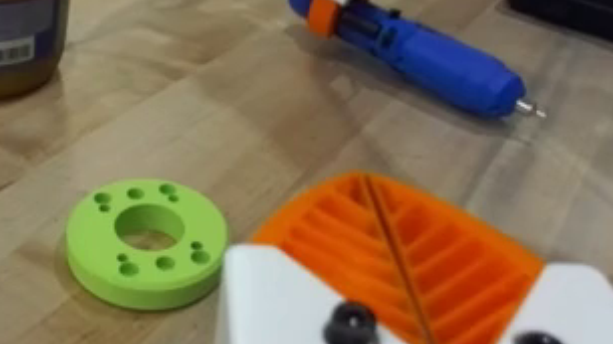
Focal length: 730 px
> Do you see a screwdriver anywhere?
Yes
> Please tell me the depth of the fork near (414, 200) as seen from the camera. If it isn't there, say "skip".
skip
